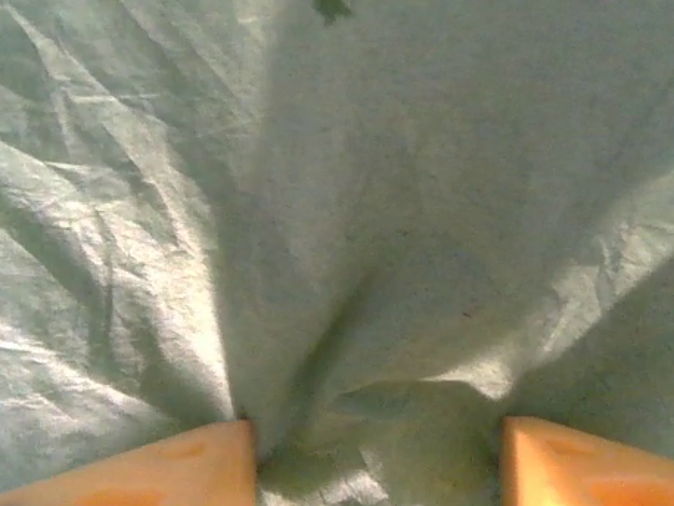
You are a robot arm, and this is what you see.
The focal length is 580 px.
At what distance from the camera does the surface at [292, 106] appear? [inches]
3.0 in.
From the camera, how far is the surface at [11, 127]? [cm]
8.2 cm.
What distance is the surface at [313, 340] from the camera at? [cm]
8.5 cm.
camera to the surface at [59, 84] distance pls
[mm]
81 mm.
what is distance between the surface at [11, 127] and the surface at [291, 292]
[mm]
46 mm.
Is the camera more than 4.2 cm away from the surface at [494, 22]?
Yes.
